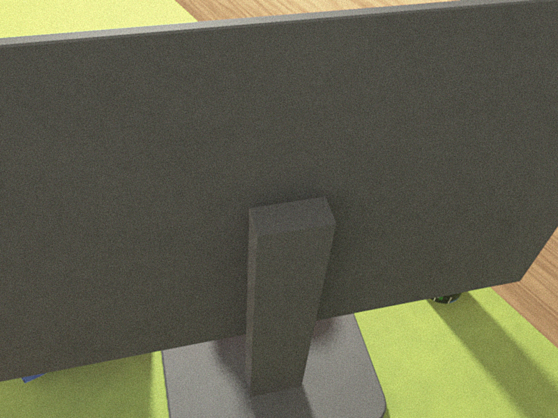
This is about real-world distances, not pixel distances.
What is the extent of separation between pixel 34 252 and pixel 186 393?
0.880 feet

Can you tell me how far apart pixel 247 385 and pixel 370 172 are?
300 millimetres

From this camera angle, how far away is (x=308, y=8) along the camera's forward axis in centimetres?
117.6

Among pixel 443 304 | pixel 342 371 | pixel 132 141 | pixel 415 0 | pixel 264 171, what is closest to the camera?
pixel 132 141

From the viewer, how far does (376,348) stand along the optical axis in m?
0.637

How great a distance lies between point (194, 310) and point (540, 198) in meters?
0.305

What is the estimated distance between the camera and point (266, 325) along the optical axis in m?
0.472

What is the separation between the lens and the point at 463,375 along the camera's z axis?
24.46 inches

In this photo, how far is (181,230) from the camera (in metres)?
0.393

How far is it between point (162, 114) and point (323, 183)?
0.128 m

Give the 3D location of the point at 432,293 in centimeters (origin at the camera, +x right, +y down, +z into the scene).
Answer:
(15.1, 8.4, 56.1)

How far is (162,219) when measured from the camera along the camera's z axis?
38.0 cm

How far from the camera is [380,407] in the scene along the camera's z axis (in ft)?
1.905

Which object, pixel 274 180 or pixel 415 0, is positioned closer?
pixel 274 180

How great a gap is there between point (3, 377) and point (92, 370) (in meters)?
0.126

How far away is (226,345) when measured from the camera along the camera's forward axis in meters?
0.616

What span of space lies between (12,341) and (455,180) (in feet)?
1.196

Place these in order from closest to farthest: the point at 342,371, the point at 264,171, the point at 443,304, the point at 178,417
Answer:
the point at 264,171 → the point at 178,417 → the point at 342,371 → the point at 443,304

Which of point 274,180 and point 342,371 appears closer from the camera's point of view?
point 274,180

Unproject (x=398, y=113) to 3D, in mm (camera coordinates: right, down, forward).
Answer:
(75, -60, 357)

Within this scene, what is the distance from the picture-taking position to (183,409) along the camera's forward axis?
568 millimetres

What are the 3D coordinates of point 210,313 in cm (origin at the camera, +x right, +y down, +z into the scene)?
(-5.9, 9.0, 48.8)
